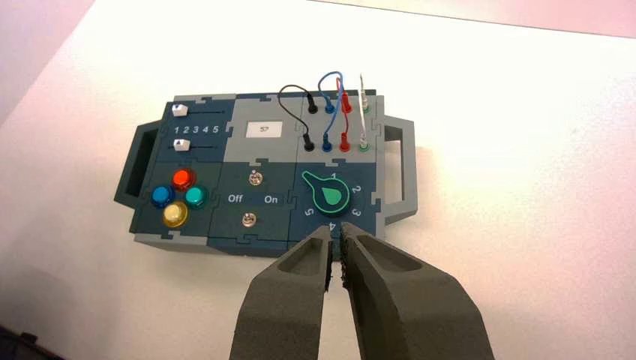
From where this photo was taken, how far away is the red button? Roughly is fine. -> Around 41 centimetres
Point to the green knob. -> (328, 197)
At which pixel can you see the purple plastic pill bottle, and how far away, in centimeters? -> I'd need a view that shows the purple plastic pill bottle, and this one doesn't.
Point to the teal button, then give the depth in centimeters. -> (196, 197), 40 centimetres
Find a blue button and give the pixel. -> (160, 197)
